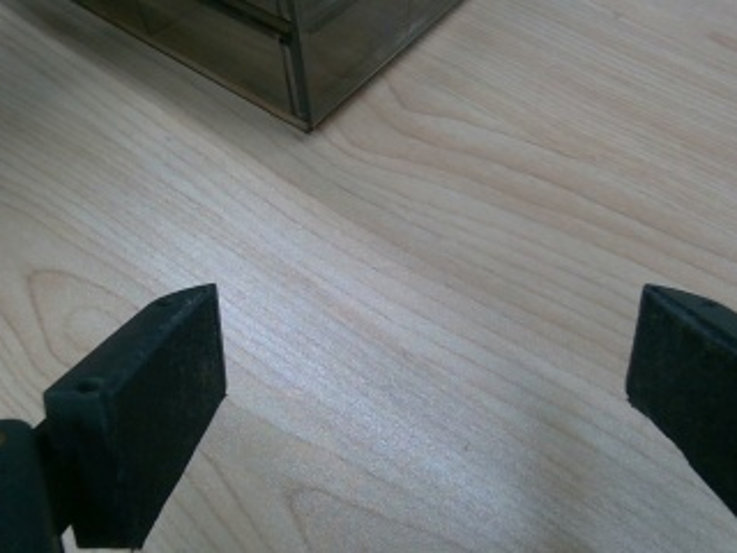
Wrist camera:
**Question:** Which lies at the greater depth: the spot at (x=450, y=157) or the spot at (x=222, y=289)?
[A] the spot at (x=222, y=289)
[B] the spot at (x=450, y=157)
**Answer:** [B] the spot at (x=450, y=157)

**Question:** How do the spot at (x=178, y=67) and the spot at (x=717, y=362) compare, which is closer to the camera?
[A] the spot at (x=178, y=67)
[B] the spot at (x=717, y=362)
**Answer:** [B] the spot at (x=717, y=362)

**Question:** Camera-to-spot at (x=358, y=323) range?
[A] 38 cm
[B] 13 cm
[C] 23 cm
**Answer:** [B] 13 cm

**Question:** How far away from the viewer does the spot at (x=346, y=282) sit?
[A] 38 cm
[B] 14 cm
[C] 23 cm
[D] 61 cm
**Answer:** [B] 14 cm

